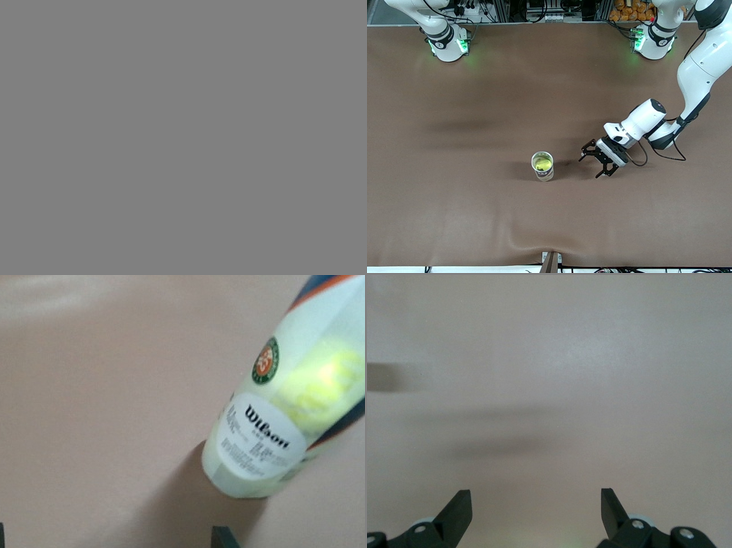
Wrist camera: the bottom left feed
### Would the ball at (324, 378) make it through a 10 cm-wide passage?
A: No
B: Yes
B

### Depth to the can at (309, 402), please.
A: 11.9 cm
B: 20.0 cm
B

